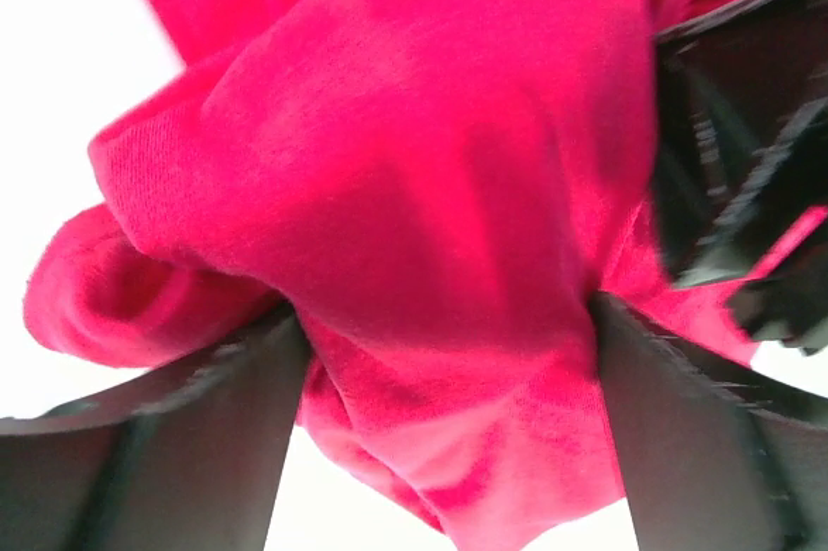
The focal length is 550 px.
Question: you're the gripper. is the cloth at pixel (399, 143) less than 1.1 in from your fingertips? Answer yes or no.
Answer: No

